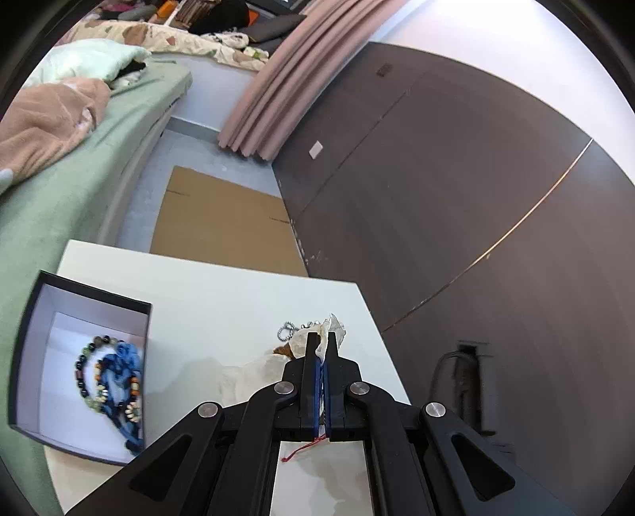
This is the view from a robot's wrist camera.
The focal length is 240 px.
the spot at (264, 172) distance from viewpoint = 5.0 ft
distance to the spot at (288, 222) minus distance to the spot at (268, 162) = -1.1 ft
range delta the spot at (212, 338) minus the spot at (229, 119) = -3.2 ft
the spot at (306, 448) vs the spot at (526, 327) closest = the spot at (306, 448)
